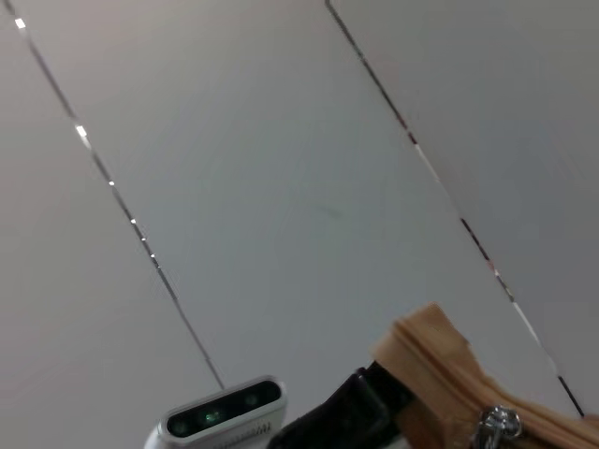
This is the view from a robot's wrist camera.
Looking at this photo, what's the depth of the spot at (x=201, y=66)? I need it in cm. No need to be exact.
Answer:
Around 82 centimetres.
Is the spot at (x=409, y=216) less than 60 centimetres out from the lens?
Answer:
No.
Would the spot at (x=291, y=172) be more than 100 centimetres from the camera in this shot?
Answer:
No.
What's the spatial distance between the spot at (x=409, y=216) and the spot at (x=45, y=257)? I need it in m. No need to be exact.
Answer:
Around 0.50 metres.
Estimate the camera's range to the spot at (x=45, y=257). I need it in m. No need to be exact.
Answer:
Around 0.75 metres.
